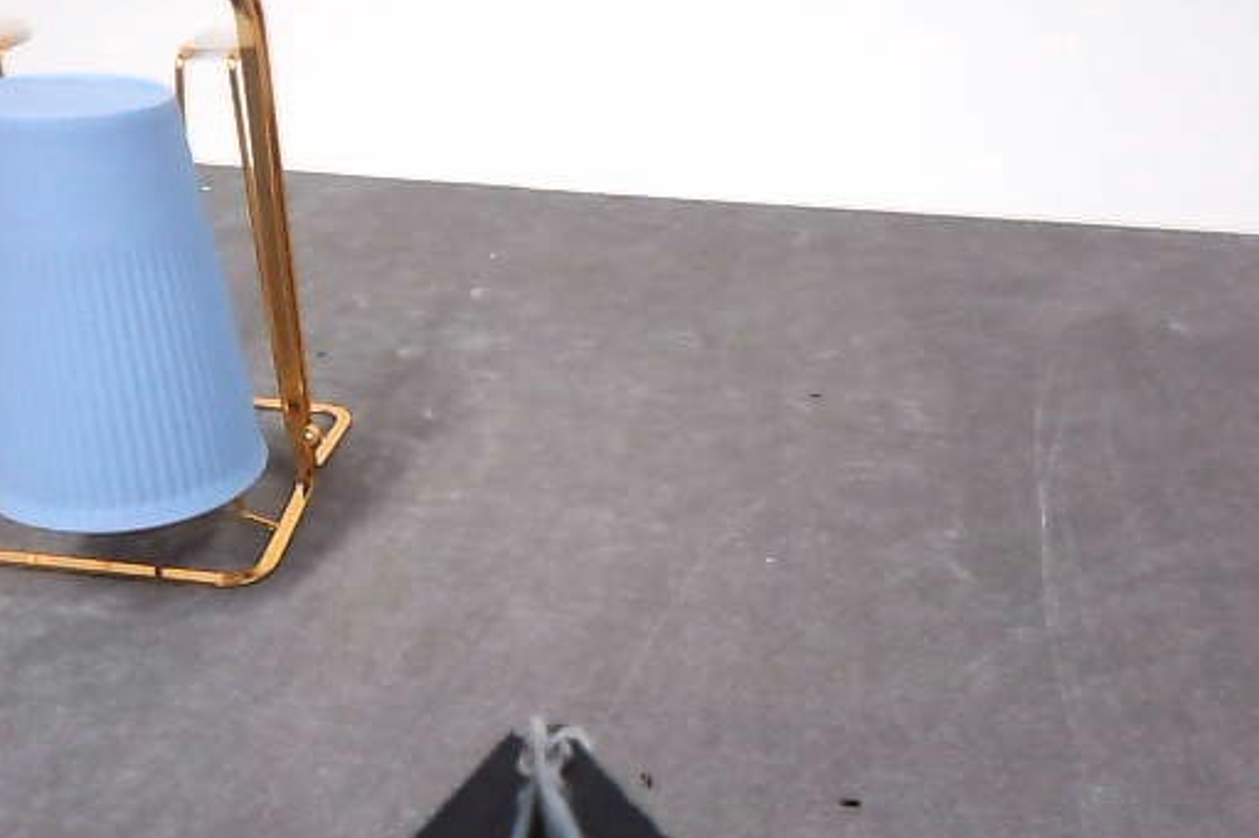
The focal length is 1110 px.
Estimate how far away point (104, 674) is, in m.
0.321
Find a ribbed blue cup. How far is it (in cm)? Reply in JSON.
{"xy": [112, 380], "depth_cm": 29.3}
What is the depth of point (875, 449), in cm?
44.8
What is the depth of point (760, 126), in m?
0.700
